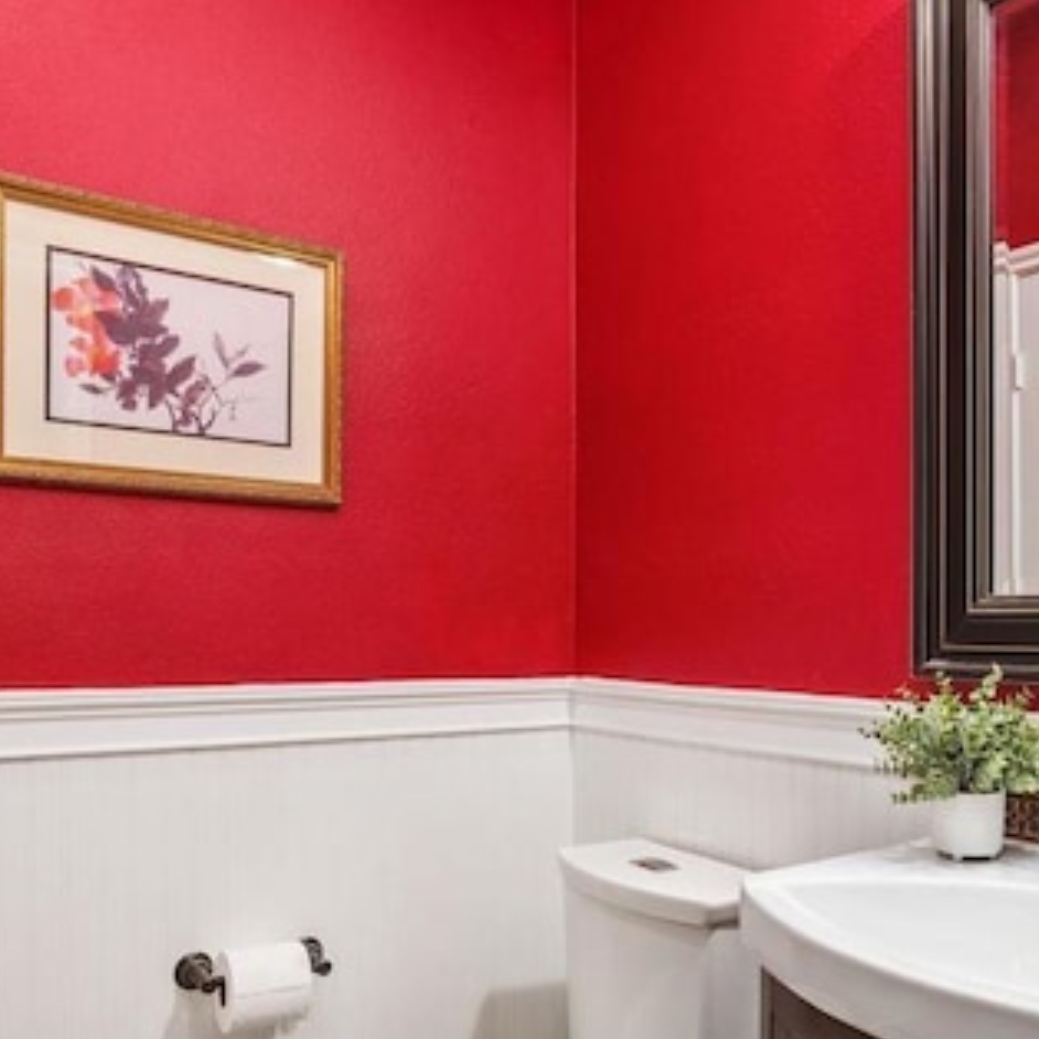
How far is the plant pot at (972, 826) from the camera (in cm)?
127.3
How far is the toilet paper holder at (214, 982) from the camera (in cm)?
165.8
